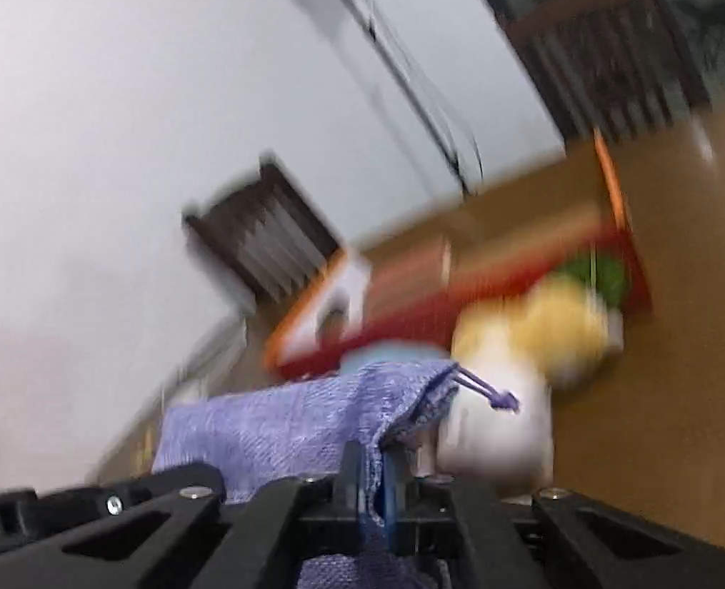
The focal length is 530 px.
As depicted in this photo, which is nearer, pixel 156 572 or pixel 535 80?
pixel 156 572

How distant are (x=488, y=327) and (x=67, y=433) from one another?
73.0 cm

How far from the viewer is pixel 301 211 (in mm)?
1360

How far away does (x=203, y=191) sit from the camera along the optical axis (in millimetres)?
1187

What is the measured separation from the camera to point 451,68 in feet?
6.163

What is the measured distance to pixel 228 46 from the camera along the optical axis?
1457 millimetres

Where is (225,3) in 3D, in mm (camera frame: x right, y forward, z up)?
(-449, 1517, 956)

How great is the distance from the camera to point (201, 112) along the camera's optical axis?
4.168 feet

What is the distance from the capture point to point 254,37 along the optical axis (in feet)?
5.221

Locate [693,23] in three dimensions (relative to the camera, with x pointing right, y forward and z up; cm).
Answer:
(128.9, 160.4, 110.2)

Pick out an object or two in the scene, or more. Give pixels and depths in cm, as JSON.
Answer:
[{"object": "drawstring", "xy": [299, 421], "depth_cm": 14.6}]

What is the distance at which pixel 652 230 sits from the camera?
0.397 metres

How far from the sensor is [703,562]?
0.188ft

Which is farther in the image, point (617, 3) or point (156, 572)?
point (617, 3)

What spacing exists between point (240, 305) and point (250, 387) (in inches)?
20.81

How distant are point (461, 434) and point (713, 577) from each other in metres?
0.216

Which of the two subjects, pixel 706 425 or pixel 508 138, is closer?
pixel 706 425

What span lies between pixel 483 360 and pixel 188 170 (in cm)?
104.6
